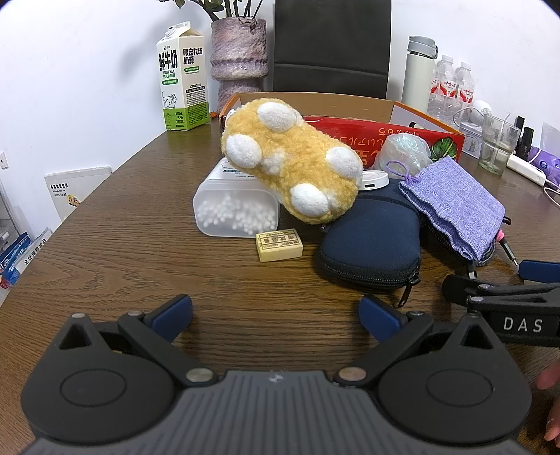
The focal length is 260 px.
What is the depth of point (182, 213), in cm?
23.8
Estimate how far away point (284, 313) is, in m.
0.153
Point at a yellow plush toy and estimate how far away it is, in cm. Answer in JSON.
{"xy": [291, 161], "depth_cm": 15.2}
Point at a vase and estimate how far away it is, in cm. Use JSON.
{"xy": [238, 60], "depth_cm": 45.3}
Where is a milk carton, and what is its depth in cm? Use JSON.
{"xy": [182, 77], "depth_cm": 40.5}
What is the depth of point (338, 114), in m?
0.465
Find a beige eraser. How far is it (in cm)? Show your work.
Pixel: (279, 244)
Endpoints: (256, 248), (301, 242)
Size in the image = √((301 - 256)² + (248 - 242)²) = 45 px
Actual size ≈ 3.2 cm
Depth = focal length × actual size / size in the image = 260 × 3.2 / 45 = 18.5 cm
